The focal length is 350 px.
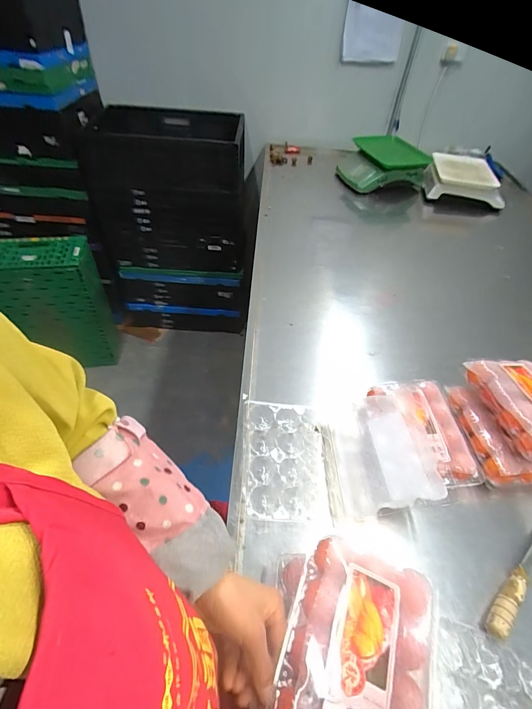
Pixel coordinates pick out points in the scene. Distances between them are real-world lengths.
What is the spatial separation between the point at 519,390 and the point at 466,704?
1.410ft

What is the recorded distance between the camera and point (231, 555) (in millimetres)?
352

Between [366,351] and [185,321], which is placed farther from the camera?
[185,321]

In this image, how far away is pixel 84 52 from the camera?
118.5cm

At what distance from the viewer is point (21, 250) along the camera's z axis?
133.3 cm

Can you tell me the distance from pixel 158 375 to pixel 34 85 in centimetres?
113.8

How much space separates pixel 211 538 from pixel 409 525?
343 mm

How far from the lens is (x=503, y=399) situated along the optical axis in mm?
574

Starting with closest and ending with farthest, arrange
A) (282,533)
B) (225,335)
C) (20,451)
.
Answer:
(20,451), (282,533), (225,335)

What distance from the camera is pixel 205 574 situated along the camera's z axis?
0.330 metres

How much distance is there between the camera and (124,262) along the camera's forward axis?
5.240ft

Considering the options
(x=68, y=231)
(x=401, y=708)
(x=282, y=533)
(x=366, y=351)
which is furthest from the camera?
(x=68, y=231)

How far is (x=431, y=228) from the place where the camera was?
4.548 feet

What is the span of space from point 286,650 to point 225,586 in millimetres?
84

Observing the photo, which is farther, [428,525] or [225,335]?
[225,335]

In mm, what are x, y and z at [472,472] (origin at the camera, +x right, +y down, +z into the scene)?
(322, 184, 542)

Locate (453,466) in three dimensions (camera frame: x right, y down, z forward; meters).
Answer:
(0.294, 0.176, 0.545)

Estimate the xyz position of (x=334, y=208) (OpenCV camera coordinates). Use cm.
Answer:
(25.8, -55.0, 131.2)

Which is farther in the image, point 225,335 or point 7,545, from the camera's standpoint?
point 225,335

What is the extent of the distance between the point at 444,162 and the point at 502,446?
1256 millimetres

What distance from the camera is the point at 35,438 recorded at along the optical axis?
0.189 metres

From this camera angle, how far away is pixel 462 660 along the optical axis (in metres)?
0.424

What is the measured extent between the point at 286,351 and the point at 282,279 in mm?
278
